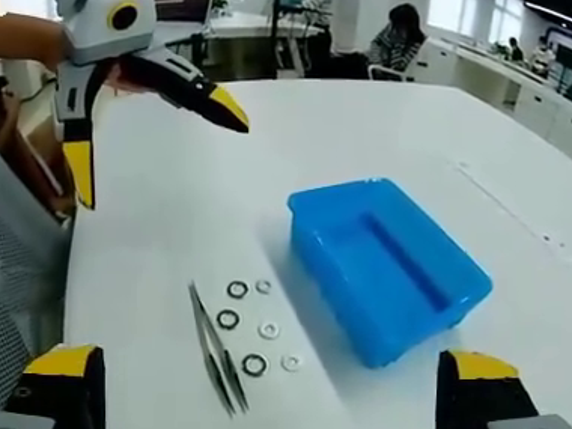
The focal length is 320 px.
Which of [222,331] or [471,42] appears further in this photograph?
[471,42]

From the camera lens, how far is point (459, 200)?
41.2 centimetres

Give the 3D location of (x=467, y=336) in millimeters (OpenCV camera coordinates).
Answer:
(165, 111, 240)

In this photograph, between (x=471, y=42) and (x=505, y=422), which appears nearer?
(x=505, y=422)

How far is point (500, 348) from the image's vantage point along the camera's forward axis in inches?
8.96

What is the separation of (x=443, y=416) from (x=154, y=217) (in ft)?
1.069

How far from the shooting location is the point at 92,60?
0.204 metres

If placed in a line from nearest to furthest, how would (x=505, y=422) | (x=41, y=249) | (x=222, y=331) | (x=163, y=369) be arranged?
(x=505, y=422)
(x=163, y=369)
(x=222, y=331)
(x=41, y=249)

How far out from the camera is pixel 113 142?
459 millimetres

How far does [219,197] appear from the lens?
1.200ft

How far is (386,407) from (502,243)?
0.278 metres

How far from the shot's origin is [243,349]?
0.732ft

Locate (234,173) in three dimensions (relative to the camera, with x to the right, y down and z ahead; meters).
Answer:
(-0.068, -0.053, 0.409)

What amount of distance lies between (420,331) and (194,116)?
515 millimetres

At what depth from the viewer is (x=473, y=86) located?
8.884 ft

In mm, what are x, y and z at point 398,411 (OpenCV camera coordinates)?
(82, 143, 189)

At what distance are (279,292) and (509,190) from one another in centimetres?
45.1

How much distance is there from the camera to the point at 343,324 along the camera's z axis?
244mm

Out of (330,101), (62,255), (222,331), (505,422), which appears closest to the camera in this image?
(505,422)

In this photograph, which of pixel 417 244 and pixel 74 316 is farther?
pixel 417 244

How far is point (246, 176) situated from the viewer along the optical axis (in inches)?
16.00

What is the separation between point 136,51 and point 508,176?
0.621 m

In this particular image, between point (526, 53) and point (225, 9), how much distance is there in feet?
21.224
